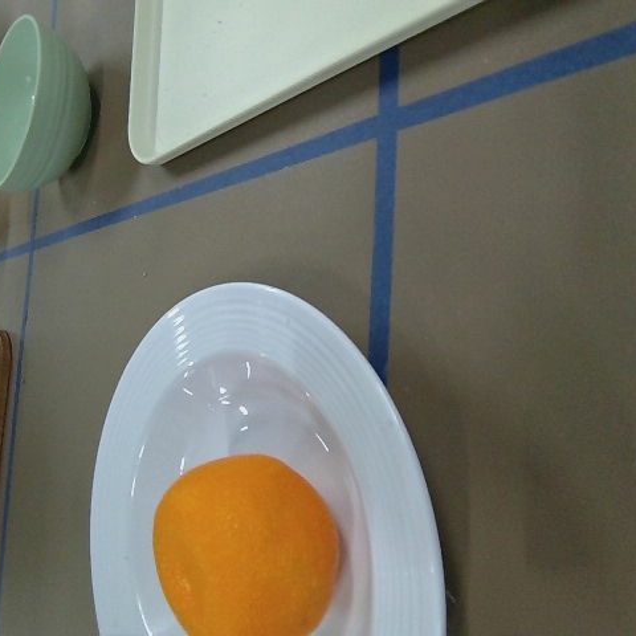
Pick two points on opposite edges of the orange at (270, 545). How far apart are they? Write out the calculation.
True span ≈ 7.2 cm
Edge pixels: (154, 545), (338, 545)
Span in pixels = 338 - 154 = 184 px
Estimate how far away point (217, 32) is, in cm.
35.4
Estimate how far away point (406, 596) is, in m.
0.186
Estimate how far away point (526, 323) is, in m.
0.201
